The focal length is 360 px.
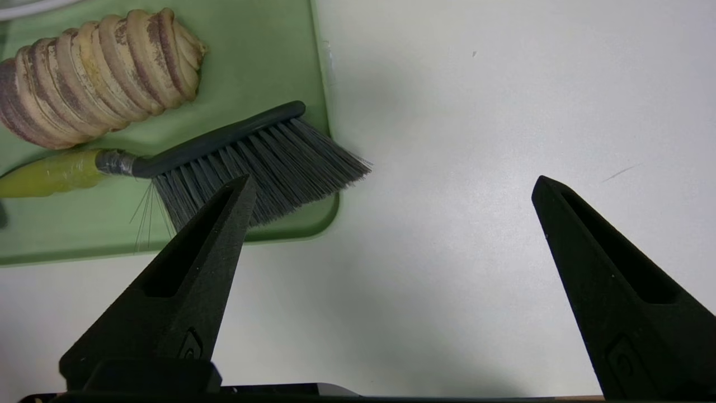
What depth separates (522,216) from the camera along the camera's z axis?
273 millimetres

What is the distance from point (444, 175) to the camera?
0.271 metres

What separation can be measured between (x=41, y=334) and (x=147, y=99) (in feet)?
0.902

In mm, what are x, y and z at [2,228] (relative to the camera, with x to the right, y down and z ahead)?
(-317, 22, 318)

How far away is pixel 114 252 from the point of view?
313mm

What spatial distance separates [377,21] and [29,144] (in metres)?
0.298

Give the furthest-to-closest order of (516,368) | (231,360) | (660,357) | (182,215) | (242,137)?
(231,360) > (516,368) > (182,215) > (242,137) > (660,357)

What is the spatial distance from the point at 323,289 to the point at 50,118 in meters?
0.230

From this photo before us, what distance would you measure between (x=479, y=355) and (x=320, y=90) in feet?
0.821

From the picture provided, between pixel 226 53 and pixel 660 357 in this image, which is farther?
pixel 226 53

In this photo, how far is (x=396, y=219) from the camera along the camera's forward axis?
28.3 cm

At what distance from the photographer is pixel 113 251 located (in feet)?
1.025

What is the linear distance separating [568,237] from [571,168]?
196 millimetres

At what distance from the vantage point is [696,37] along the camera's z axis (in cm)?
23.4

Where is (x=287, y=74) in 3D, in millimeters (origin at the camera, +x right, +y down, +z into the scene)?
(-53, -94, 263)

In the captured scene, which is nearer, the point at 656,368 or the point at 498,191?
the point at 656,368

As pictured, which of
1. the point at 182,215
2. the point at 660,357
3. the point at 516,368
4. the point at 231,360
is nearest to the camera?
the point at 660,357

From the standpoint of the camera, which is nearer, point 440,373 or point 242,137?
point 242,137

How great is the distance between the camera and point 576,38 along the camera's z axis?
240 mm

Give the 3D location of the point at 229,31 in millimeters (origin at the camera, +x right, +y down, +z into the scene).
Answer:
(-94, -123, 259)

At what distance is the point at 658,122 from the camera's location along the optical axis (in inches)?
9.75

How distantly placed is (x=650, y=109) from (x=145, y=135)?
0.370m

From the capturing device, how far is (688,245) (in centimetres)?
26.6
